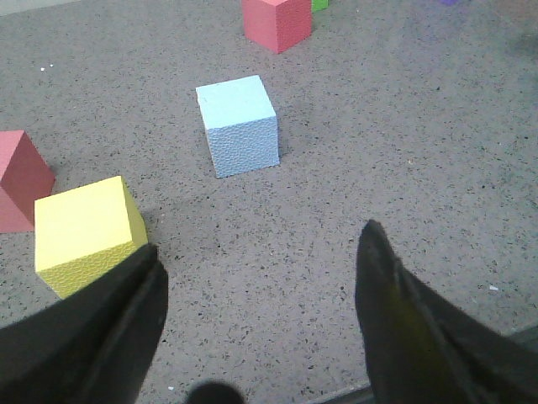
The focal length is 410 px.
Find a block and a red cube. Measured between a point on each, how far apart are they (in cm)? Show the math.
Block: pixel (90, 227), depth ≈ 27.3 cm
Red cube: pixel (277, 24), depth ≈ 47.9 cm
Gap across the image ≈ 24.7 cm
Depth gap = 47.9 - 27.3 = 20.6 cm
Total distance = √(gap across the image² + depth gap²) = √(24.7² + 20.6²) = 32.2 cm
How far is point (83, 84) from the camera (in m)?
0.49
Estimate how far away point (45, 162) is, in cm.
40.4
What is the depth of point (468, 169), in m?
0.37
